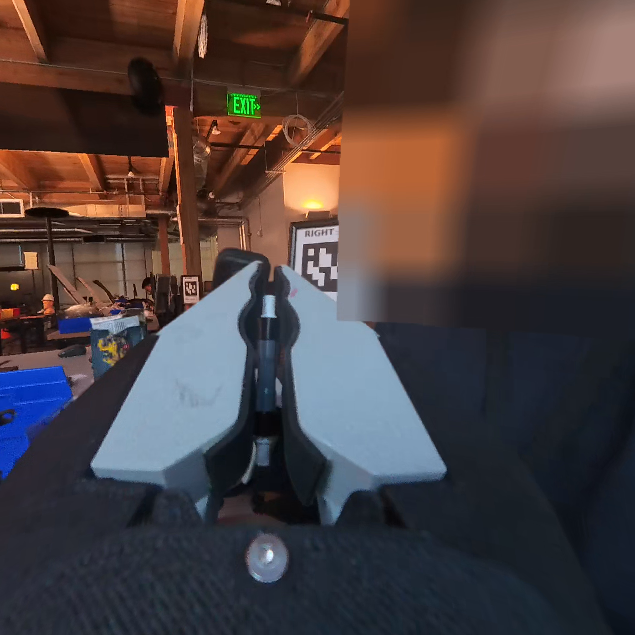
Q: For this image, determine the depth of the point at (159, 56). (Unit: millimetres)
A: 3431 mm
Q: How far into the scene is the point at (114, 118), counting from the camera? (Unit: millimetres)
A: 3347 mm
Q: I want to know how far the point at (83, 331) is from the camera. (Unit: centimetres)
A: 244 cm
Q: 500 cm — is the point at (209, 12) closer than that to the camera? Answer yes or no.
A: yes
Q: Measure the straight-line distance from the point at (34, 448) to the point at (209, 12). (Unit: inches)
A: 163 in
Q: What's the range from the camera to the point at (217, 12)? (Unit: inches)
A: 120 in
